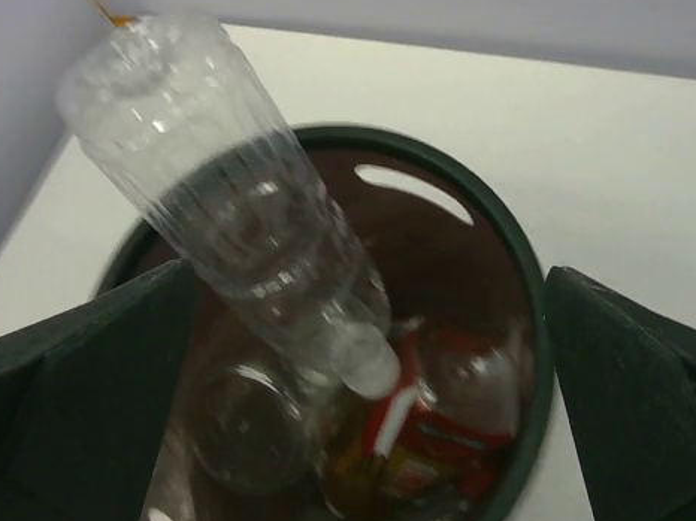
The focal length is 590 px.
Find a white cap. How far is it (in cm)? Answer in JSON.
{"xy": [366, 366], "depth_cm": 28.7}
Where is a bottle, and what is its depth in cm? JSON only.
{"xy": [168, 108], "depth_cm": 20.2}
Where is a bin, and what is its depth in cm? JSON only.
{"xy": [460, 259], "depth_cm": 28.0}
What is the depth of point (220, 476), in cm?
27.3
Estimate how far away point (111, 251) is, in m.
0.563
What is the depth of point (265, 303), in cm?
23.7
